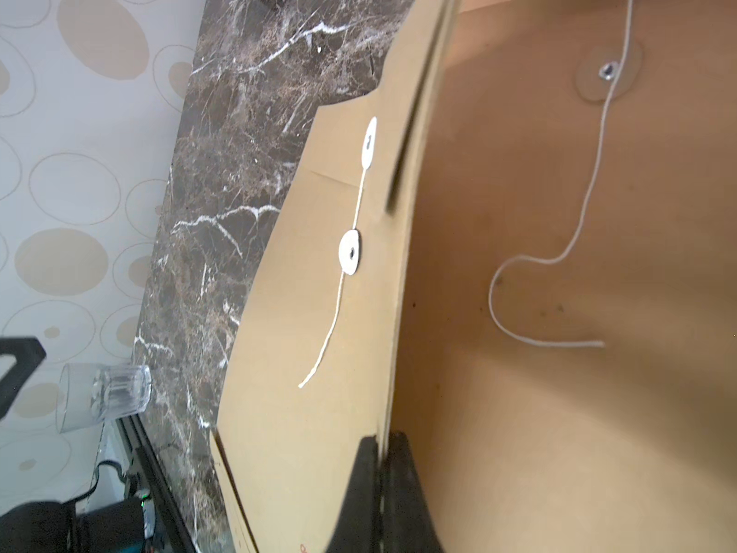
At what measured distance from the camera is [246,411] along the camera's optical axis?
28.8 centimetres

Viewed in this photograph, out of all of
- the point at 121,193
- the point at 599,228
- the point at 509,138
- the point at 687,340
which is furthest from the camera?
the point at 121,193

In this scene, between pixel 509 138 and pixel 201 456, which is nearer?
pixel 509 138

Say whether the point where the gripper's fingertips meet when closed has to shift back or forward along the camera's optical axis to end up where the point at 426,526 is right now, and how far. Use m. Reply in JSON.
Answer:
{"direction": "back", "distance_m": 0.032}

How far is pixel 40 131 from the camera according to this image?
472 millimetres

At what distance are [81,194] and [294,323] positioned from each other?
1.668ft

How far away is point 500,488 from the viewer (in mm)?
142

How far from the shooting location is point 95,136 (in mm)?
512

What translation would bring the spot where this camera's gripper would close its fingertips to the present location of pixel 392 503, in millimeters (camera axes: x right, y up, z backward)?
(0, 3, 27)

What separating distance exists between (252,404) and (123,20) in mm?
598

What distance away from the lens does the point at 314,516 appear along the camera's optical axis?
20.8cm

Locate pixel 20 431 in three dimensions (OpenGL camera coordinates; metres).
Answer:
(-0.574, -0.238, -0.540)

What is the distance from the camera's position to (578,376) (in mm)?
126

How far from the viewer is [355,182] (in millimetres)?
212

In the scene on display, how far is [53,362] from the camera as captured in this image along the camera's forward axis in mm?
546

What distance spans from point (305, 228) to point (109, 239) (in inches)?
19.66

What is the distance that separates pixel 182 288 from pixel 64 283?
0.26 meters

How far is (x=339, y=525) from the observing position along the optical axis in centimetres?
6.4

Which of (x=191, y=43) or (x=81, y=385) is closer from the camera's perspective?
(x=81, y=385)

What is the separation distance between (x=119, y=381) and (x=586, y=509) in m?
0.56

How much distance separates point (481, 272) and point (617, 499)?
0.329ft

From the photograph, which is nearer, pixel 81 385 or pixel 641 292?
pixel 641 292

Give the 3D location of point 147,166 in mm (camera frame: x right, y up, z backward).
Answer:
(-391, 183, -566)

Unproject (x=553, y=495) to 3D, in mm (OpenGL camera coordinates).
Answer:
(79, -87, -128)

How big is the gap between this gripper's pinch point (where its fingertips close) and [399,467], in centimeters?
1.9

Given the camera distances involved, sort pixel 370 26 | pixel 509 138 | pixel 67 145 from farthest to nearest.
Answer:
pixel 67 145, pixel 370 26, pixel 509 138

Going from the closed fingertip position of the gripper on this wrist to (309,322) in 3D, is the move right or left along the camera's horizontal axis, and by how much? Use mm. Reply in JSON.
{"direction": "left", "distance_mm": 49}
